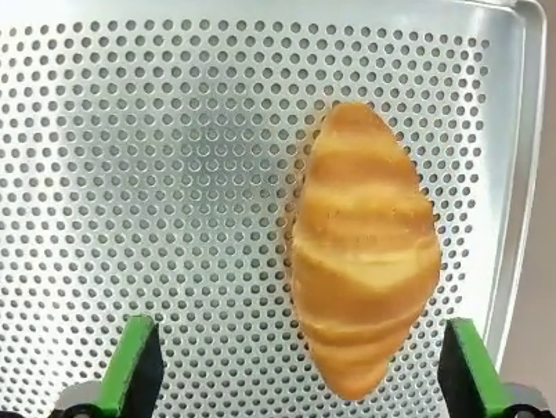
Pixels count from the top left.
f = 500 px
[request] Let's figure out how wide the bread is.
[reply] 6.6 cm
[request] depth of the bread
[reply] 19.8 cm
